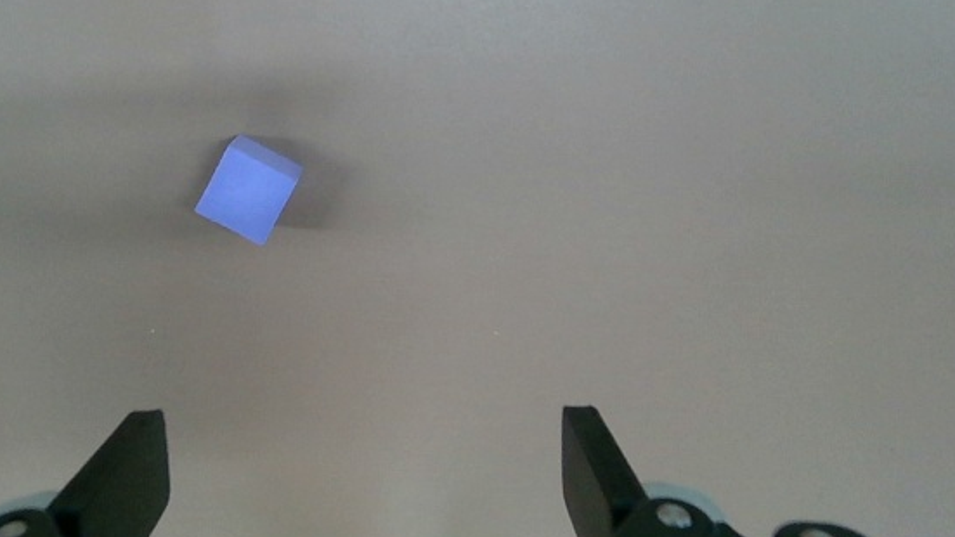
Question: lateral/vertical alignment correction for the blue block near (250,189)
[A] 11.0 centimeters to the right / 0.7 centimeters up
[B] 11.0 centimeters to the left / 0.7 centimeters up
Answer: [B] 11.0 centimeters to the left / 0.7 centimeters up

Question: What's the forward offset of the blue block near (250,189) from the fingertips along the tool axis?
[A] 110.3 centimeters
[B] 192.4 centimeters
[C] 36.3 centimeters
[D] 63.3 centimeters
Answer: [C] 36.3 centimeters

